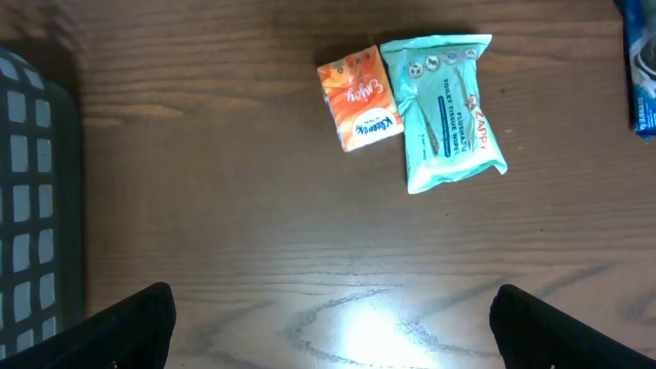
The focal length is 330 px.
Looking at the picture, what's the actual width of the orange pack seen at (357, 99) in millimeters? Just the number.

50

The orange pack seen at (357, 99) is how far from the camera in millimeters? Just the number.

271

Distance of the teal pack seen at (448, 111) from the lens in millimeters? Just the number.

257

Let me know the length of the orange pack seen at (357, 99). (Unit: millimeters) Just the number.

74

